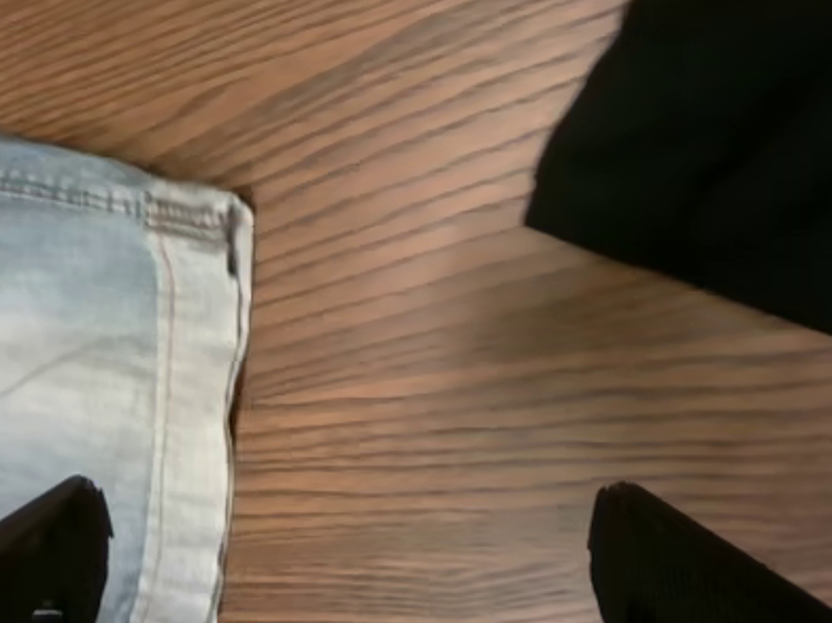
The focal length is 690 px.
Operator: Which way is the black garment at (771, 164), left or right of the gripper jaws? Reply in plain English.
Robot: Measured against the claw, the black garment at (771, 164) lies right.
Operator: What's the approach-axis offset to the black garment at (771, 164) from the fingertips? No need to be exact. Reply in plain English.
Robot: Along where the gripper points, the separation between its tips and the black garment at (771, 164) is 12 cm.
